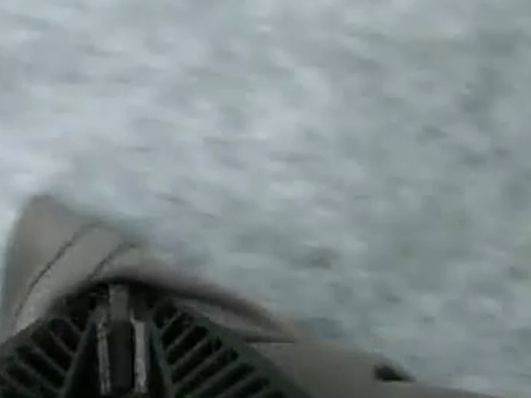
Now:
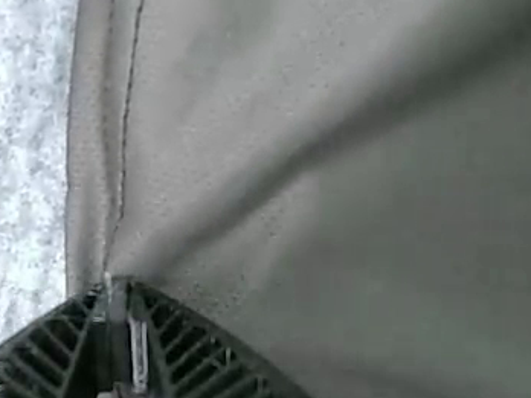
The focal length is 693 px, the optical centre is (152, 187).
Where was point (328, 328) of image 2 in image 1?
out of view
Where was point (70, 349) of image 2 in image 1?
on the gripper
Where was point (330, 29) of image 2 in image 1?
out of view
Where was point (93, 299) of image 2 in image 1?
on the gripper
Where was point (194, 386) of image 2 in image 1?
on the gripper
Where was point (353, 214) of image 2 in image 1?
out of view
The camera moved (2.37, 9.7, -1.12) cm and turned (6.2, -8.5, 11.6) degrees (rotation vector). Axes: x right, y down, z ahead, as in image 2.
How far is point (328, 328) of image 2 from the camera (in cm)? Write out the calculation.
In image 1: out of view, so can't triangulate
Depth by eye ≈ 13.9 cm
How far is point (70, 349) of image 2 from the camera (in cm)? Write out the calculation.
In image 1: it moves with the camera, so can't triangulate
Depth by eye ≈ 11.2 cm
